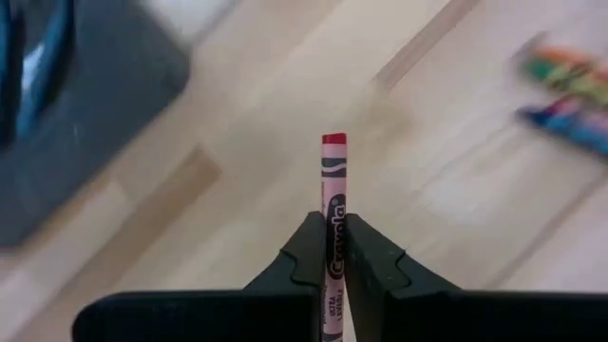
Of the pair the point at 592,85 and the red crayon at pixel 332,203, the one farther out is the point at 592,85.
The depth of the point at 521,221 is 6.1 inches.
Going straight from the red crayon at pixel 332,203 to the point at 592,85 covers 6.0 inches.
From where the picture was taken, the point at 210,30 is about 7.2 inches away.
The camera sees the point at 73,17 at a depth of 7.6 inches.
distance from the point at 73,17 to the point at 72,231 is roughly 5.3 inches
